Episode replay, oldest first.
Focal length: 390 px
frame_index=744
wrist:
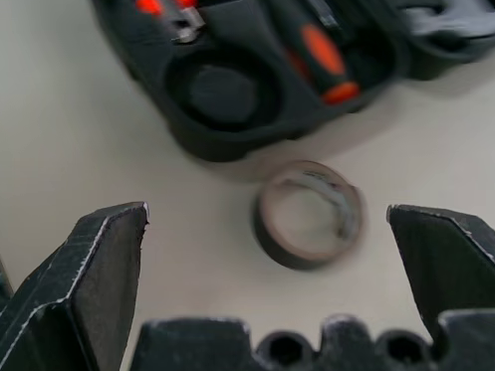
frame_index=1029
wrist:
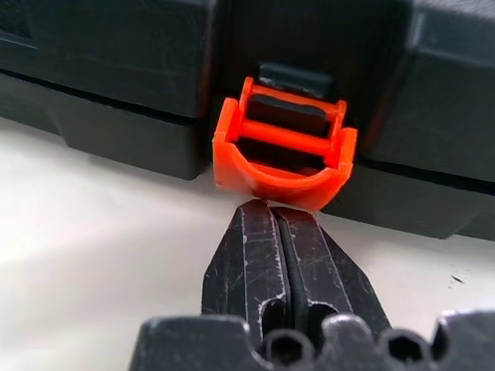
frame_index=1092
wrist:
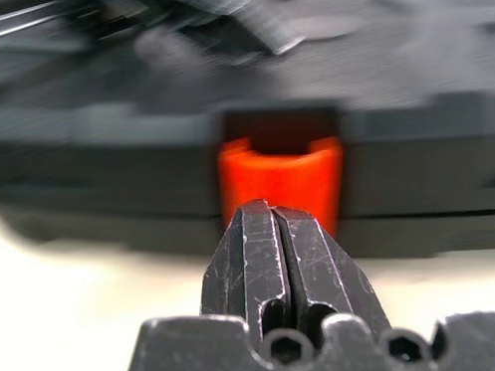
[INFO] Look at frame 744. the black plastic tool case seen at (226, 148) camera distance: 19 centimeters
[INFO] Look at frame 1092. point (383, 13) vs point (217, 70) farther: point (383, 13)
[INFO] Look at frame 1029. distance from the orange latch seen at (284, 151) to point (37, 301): 7 centimeters
